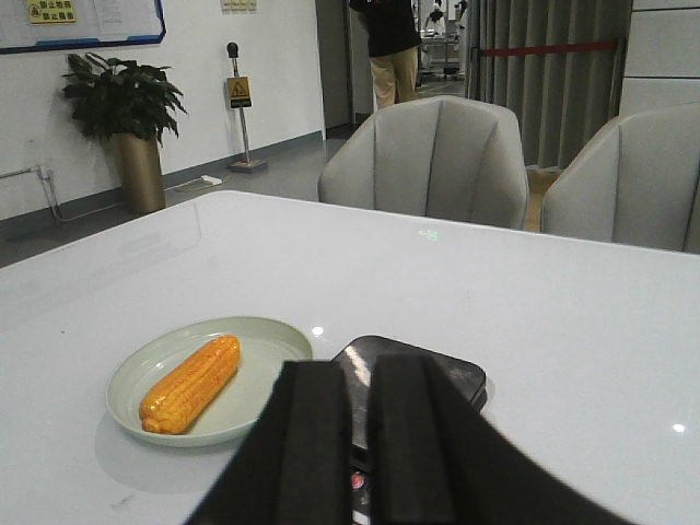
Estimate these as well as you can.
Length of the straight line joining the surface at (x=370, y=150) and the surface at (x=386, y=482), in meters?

1.254 meters

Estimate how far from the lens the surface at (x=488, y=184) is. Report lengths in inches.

45.3 inches

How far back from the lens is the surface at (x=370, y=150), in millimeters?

1303 millimeters

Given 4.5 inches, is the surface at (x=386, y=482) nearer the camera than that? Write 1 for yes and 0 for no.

1

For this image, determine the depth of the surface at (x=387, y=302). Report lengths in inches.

27.3 inches

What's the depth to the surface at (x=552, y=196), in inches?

41.7 inches

